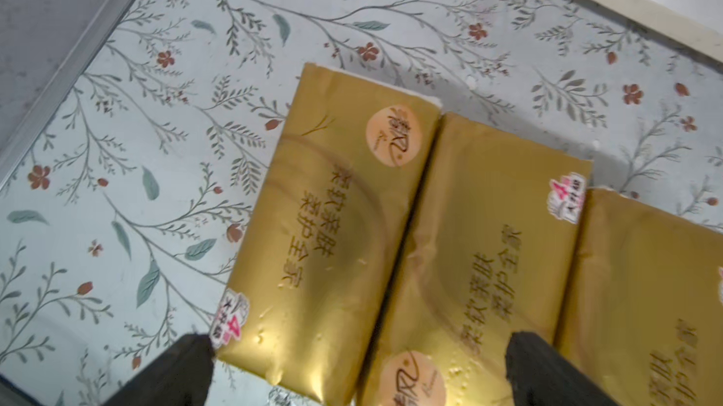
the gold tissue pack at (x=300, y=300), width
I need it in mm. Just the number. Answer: 74
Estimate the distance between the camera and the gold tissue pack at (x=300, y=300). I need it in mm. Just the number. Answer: 153
